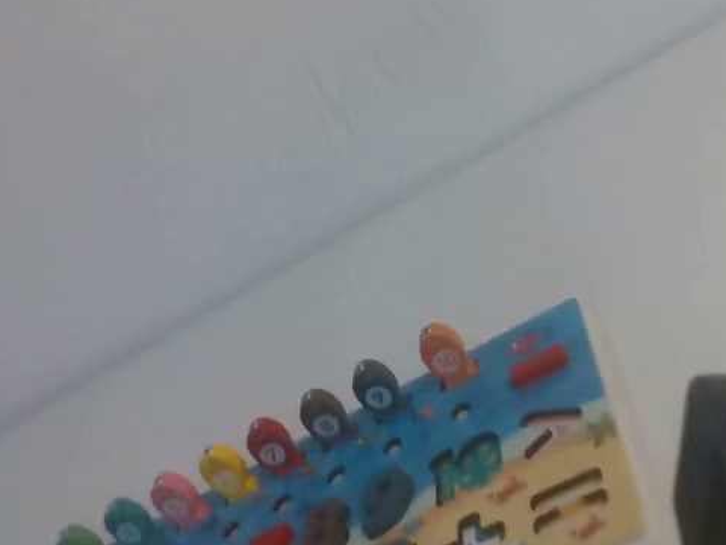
> What margin of depth does point (197, 382) have over point (406, 348)? Don't use digits.
One hundred fifty-five millimetres
> the depth at point (675, 241)? Don't use digits.
Four hundred eighty-nine millimetres
> Compute the depth of point (439, 320) in camera coordinates. Don't use digits.
Five hundred seventy-six millimetres
